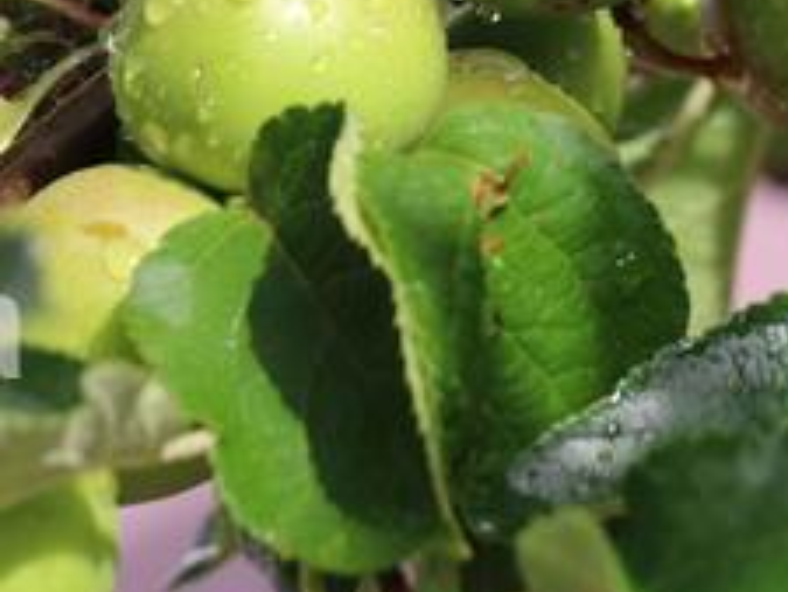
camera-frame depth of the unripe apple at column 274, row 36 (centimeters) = 64.8
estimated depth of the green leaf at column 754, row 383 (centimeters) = 63.5
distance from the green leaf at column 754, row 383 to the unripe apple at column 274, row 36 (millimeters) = 88
